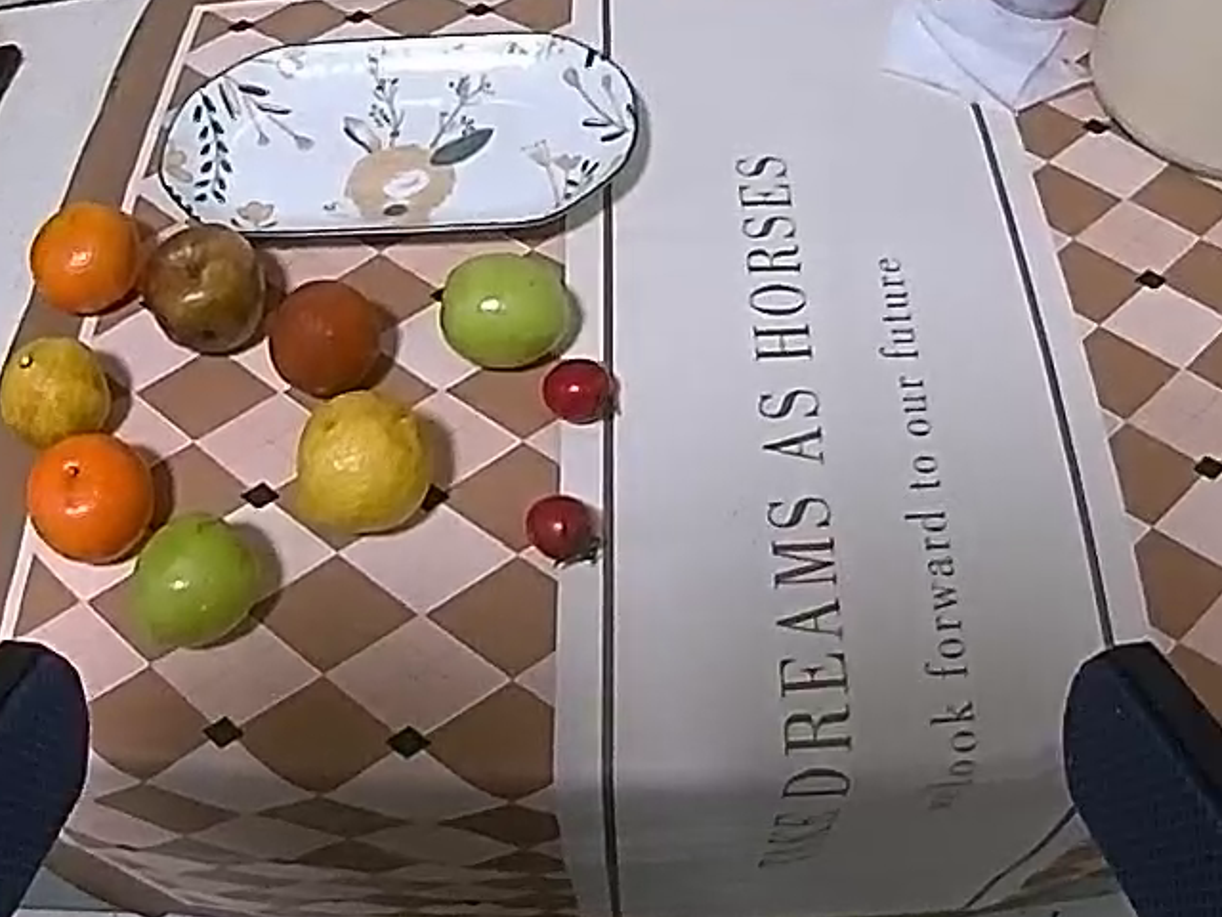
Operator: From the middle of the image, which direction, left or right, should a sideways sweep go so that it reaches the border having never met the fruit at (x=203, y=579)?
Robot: Right.
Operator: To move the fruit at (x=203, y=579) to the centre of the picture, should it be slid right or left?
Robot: Right.
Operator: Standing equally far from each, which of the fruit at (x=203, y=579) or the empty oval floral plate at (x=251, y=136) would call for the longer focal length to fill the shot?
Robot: The fruit.
